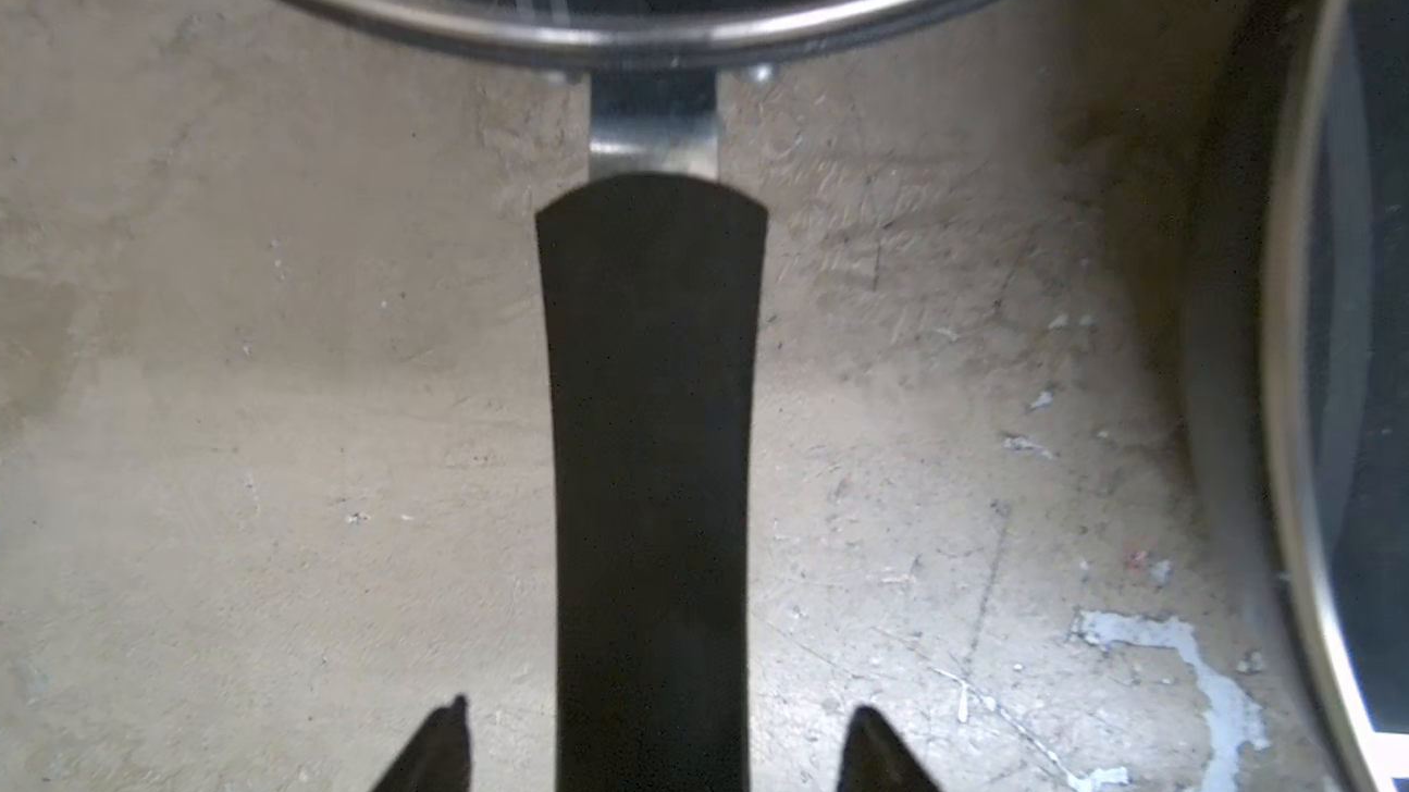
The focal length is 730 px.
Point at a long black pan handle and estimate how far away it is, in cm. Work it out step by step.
Position in the image: (655, 433)
Opposite edges: (556, 588), (748, 588)
Apparent span = 748 - 556 = 192 px
Actual span ≈ 2.8 cm
Depth = focal length * actual span / apparent span = 730 * 2.8 / 192 = 10.6 cm
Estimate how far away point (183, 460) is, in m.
0.204
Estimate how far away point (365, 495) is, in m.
0.203
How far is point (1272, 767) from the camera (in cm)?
19.8
